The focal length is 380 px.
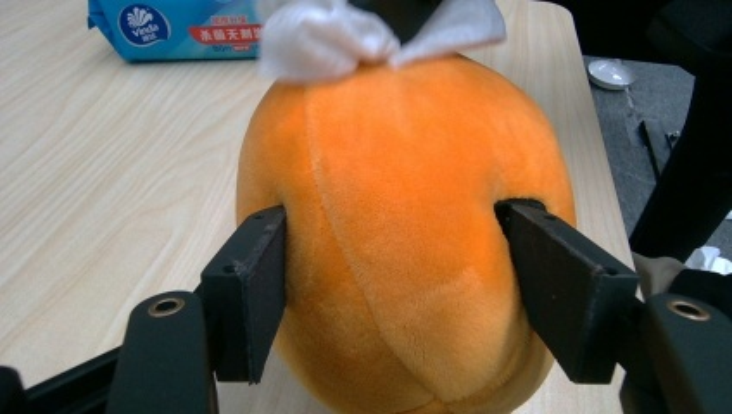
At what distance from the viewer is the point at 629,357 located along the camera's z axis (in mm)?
62

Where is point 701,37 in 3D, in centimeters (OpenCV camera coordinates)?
(22.2, -11.3, 24.7)

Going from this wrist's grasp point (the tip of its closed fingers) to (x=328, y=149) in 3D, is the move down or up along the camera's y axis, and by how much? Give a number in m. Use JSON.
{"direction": "up", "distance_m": 0.020}

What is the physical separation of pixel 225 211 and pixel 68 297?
0.079 meters

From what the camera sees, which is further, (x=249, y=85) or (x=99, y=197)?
(x=249, y=85)

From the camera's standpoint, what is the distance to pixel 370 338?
75mm

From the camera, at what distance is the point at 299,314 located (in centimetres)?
8.2

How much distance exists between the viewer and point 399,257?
74 millimetres

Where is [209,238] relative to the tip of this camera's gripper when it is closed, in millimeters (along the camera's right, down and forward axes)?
(-89, 9, 77)

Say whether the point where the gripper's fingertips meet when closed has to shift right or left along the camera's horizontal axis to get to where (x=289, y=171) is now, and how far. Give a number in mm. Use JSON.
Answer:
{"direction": "left", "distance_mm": 27}

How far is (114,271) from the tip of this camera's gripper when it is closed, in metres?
0.147

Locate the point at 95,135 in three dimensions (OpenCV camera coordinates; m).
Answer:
(-0.175, -0.047, 0.241)

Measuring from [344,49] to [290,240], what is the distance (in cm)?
4.7

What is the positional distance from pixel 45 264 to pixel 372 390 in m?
0.188

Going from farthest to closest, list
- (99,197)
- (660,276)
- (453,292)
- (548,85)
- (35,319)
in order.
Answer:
(660,276) > (548,85) > (99,197) > (35,319) > (453,292)

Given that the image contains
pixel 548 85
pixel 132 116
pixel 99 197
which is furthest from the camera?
pixel 548 85

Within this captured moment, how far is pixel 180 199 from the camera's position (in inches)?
8.17

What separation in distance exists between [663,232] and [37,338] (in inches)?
18.85

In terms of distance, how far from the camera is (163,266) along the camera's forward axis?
181mm

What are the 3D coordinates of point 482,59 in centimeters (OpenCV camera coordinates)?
(9.4, -11.9, 30.1)

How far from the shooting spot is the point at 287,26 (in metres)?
0.094

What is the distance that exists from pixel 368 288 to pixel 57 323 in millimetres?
165

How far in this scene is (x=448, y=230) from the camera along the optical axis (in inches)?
2.95

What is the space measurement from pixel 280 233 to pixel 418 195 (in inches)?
1.22

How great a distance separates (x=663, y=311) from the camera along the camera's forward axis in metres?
0.059

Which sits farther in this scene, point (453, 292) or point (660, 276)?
point (660, 276)

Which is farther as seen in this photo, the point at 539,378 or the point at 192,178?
the point at 192,178
